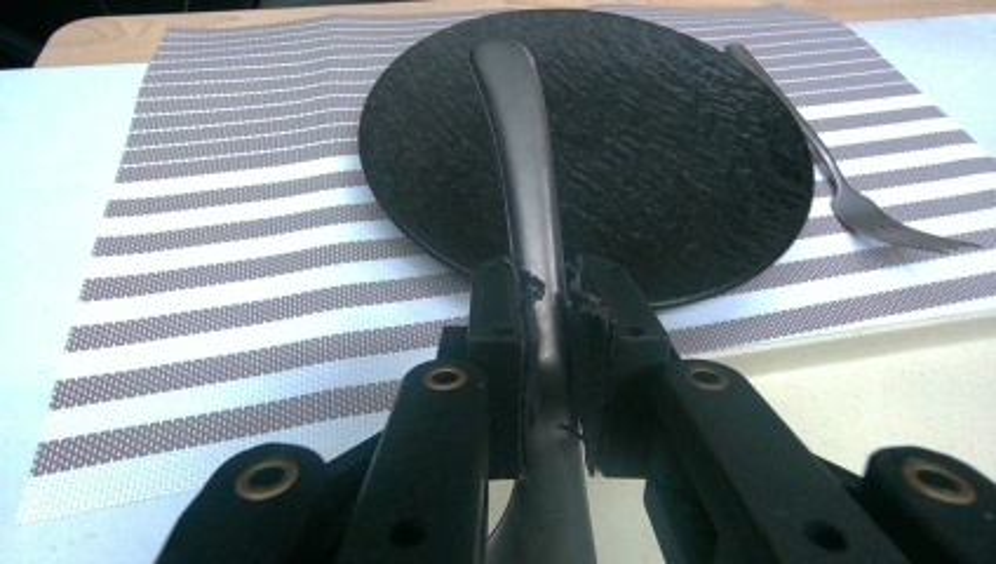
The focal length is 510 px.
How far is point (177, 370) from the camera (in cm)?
18.5
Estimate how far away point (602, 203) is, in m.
0.230
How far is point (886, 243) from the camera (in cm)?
23.4
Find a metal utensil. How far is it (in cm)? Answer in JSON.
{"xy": [858, 215], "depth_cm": 24.2}
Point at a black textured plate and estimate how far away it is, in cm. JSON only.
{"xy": [682, 165], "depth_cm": 24.5}
